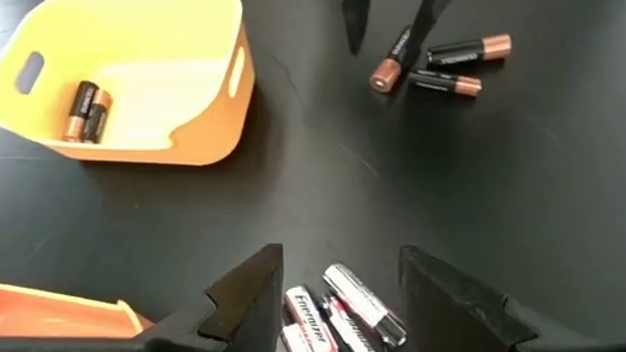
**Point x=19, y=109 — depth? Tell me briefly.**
Somewhere near 10.4 in.

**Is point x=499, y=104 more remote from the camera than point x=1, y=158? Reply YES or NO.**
NO

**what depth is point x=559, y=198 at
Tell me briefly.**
Somewhere near 8.9 in.

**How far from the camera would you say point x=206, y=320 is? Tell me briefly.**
Depth: 2.5 in.

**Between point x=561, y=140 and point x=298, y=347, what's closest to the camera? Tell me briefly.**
Point x=298, y=347, I think.

